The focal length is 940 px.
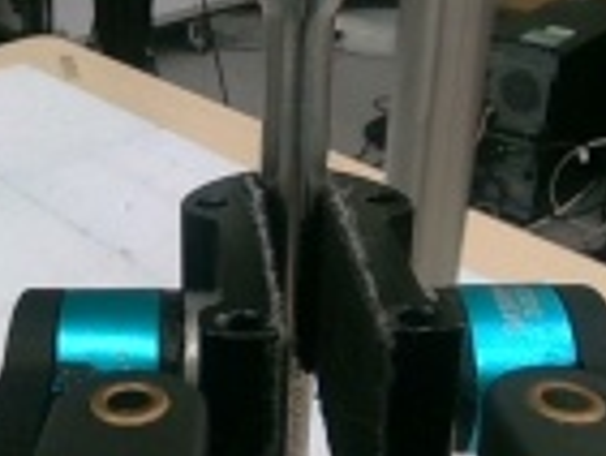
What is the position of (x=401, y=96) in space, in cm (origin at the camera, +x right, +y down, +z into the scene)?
(2.0, -2.7, 19.4)

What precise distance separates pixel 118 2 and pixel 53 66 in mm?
834

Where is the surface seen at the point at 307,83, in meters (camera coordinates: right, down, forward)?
(0.000, -0.015, 0.099)

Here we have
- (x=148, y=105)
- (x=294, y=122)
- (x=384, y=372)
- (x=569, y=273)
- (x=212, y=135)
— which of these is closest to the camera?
(x=384, y=372)

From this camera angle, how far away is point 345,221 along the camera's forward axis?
0.095m

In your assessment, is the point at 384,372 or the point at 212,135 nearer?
the point at 384,372

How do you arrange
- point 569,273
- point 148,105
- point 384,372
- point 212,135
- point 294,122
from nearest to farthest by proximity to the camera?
point 384,372 → point 294,122 → point 569,273 → point 212,135 → point 148,105

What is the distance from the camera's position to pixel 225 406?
0.263 ft

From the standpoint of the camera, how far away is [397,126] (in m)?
0.198

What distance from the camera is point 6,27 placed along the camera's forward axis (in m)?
2.427

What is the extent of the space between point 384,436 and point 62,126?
63.9 centimetres

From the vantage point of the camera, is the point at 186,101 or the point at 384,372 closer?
the point at 384,372

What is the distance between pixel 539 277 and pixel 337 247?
17.17 inches

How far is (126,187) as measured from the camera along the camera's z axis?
23.79 inches

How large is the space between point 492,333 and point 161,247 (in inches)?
18.31

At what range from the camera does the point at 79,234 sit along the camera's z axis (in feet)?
1.807

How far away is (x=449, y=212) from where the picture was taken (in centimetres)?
20.6

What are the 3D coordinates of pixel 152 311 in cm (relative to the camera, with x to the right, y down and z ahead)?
(-1.4, 0.8, 8.8)

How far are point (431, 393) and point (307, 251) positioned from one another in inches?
1.19

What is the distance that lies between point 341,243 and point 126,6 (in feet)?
5.343

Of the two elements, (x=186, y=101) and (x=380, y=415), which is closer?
(x=380, y=415)

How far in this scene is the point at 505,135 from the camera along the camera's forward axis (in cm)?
193.3

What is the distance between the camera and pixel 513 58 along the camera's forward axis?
186.7 centimetres
